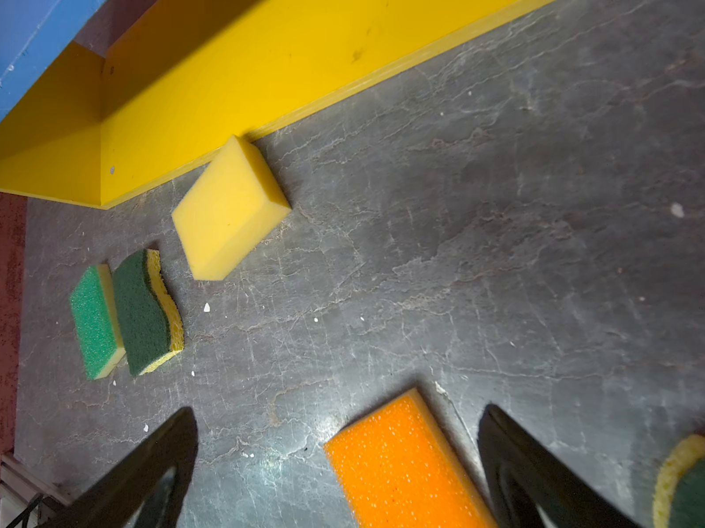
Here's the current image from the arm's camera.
Let me know the depth of point (460, 375). Report lengths in mm. Digits only. -> 181
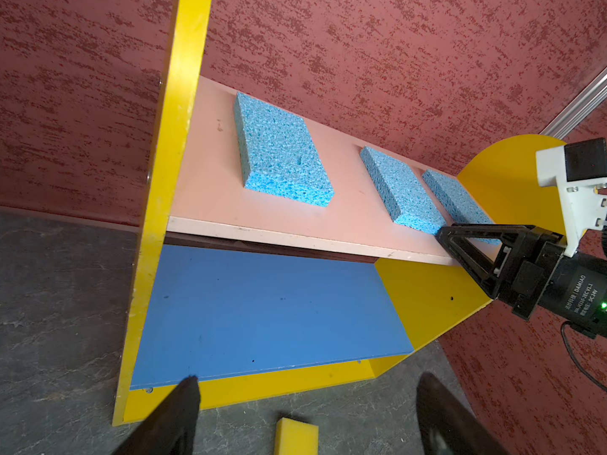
Let me know the depth of point (519, 142). Report lengths in mm. Digits only. -> 453
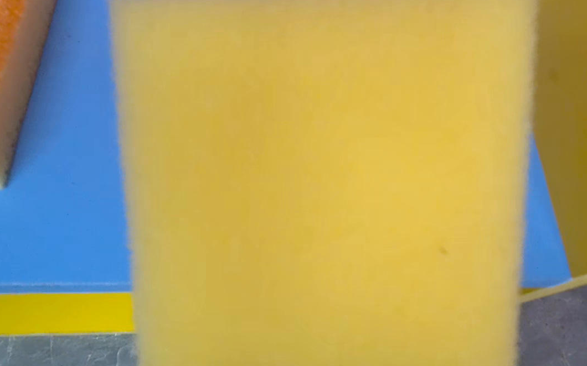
Let me know the depth of point (75, 41). Report lengths in mm. Digits only. -> 167
